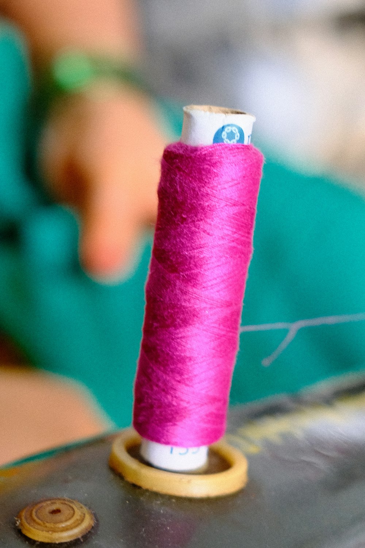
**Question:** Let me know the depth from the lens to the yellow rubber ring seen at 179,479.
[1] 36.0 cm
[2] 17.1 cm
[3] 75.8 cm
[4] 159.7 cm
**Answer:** 2

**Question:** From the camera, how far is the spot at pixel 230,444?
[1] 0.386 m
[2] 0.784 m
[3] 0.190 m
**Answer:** 3

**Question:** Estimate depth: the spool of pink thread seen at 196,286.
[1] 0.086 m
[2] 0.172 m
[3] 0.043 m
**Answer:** 2

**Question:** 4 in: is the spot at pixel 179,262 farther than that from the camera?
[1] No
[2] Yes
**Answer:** 2

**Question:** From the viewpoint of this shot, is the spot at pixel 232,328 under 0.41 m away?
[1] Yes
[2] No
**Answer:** 1

